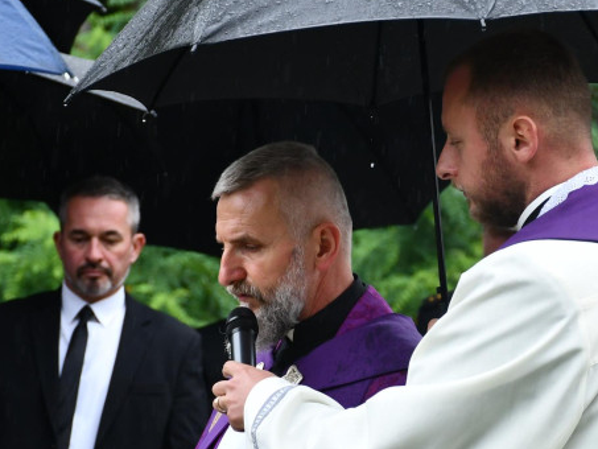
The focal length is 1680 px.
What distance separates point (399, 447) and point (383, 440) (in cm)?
3

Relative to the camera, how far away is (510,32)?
10.3 ft

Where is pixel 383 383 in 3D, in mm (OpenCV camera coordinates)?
(176, 331, 3495)

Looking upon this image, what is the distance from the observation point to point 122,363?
572 centimetres

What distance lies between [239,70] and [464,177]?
1.17 m

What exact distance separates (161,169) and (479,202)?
9.79 feet

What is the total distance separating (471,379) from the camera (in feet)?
9.02

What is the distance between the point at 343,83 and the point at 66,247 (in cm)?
176

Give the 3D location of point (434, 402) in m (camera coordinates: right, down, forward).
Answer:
(0.22, 0.29, 2.76)

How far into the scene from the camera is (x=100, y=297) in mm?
5843

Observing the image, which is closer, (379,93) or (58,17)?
(379,93)

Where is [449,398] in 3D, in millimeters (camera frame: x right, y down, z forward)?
(247, 285, 2750)

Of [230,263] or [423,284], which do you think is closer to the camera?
[230,263]

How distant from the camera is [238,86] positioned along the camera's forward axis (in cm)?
413

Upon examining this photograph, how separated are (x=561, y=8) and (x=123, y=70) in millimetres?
1033

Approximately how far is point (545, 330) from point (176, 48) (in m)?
1.04

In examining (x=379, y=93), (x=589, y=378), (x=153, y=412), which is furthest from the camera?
(x=153, y=412)

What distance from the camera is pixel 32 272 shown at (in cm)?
972

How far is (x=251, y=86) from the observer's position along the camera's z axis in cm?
416

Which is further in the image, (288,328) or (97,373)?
(97,373)

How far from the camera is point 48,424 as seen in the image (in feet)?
18.6

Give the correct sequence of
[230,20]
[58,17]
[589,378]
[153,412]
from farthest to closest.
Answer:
1. [58,17]
2. [153,412]
3. [230,20]
4. [589,378]

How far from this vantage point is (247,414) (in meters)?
3.02
